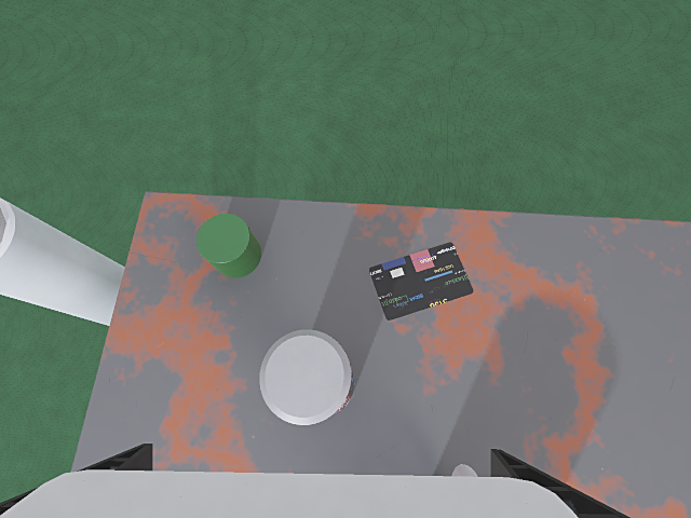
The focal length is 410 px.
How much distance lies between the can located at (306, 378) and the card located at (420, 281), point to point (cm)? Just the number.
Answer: 18.5
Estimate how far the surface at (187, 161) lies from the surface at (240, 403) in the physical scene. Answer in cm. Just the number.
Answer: 123.3
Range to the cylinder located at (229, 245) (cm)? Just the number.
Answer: 35.3
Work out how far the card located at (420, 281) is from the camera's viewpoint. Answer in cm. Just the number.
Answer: 38.3
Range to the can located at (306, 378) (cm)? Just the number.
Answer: 23.0
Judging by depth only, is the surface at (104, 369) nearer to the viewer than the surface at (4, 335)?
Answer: yes
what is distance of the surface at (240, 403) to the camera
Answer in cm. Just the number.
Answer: 35.4
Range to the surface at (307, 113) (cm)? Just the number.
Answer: 145.0
